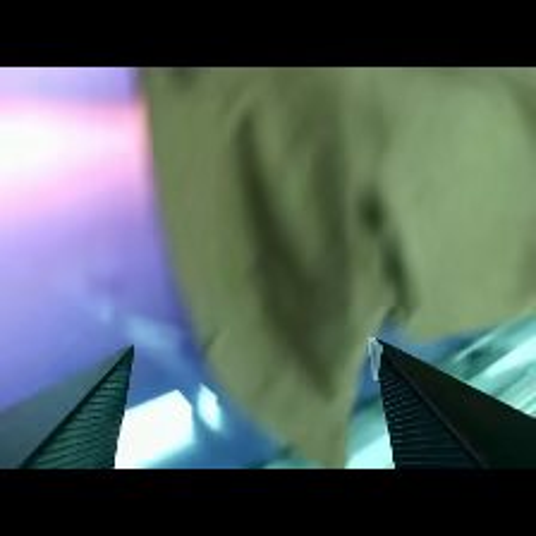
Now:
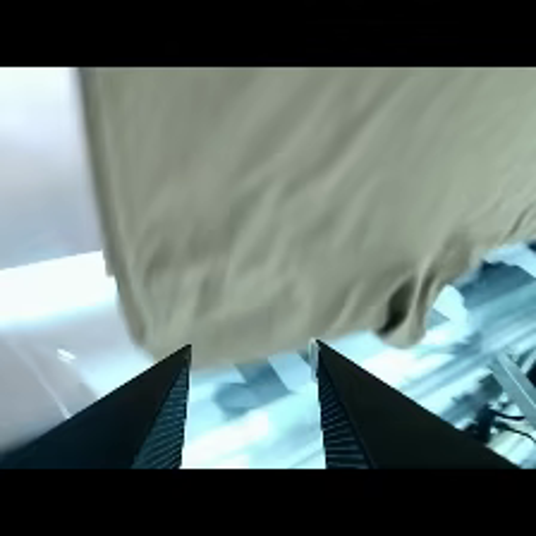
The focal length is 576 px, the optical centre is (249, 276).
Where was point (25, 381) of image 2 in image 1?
out of view
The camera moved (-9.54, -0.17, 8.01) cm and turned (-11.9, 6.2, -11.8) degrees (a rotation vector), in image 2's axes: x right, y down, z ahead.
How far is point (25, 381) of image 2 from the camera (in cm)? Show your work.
In image 1: out of view, so can't triangulate
Estimated depth ≈ 28.0 cm
